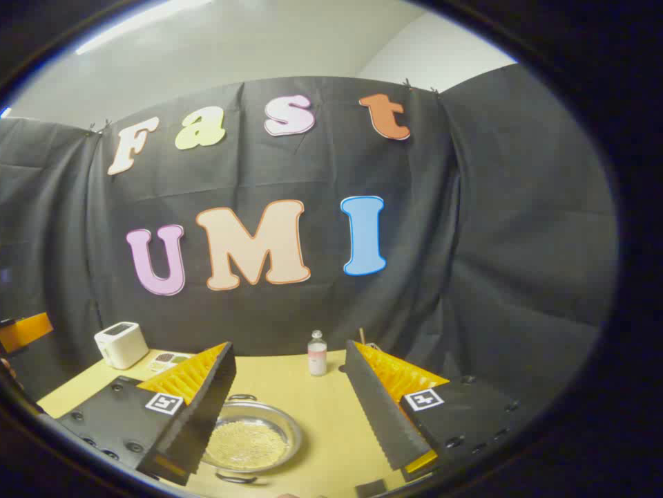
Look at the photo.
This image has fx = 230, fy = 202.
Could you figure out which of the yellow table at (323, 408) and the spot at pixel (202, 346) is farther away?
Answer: the spot at pixel (202, 346)
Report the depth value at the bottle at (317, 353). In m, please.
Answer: 0.62m
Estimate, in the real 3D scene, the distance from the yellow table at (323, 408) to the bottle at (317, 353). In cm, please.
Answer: 21cm
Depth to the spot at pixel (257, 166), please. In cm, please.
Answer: 69cm
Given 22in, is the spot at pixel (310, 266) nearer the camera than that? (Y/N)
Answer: N
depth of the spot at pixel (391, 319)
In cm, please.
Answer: 84cm
